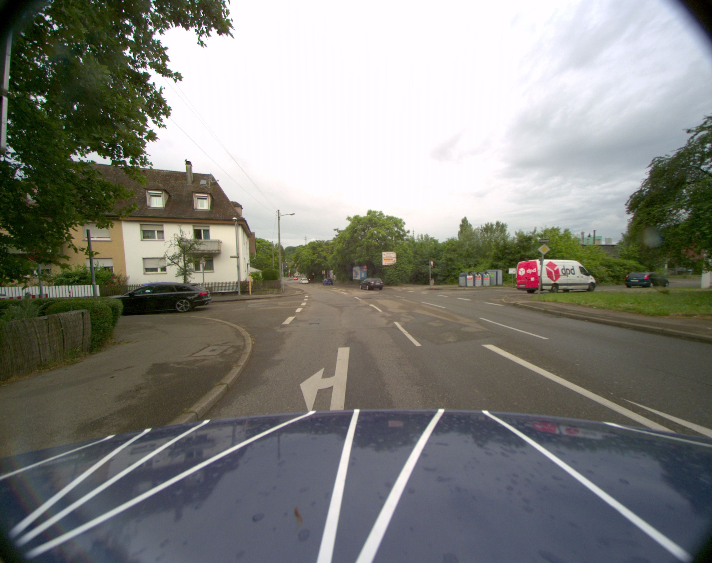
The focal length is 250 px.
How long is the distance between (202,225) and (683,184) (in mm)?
30374

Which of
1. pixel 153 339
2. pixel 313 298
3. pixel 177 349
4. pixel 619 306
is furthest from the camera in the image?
pixel 313 298

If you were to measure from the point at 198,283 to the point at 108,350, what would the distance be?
1924 centimetres

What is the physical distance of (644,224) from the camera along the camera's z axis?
11.2 m

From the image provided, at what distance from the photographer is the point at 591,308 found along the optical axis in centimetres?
1025

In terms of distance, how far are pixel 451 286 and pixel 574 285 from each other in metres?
14.2

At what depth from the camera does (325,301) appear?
56.6 ft

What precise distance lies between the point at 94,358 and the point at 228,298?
14.5m

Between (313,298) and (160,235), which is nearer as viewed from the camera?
(313,298)

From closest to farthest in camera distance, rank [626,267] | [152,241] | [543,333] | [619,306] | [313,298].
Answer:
1. [543,333]
2. [619,306]
3. [313,298]
4. [152,241]
5. [626,267]

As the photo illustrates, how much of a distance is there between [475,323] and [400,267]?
25602 millimetres

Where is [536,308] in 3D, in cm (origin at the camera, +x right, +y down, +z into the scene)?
(819, 109, 1146)

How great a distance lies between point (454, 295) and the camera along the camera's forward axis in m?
20.4

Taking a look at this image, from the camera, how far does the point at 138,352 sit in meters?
5.64

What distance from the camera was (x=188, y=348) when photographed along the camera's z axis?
19.2 feet

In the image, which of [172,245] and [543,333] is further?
[172,245]

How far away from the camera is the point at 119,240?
2061cm

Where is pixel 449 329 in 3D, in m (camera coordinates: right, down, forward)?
(2.89, 1.42, 7.88)

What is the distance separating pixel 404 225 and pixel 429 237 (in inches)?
652

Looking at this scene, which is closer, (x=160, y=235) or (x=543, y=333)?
(x=543, y=333)

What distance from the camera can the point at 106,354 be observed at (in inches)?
218

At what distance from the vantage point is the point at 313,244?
70146mm

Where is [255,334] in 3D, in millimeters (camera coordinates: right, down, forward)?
(-3202, 1583, 7831)
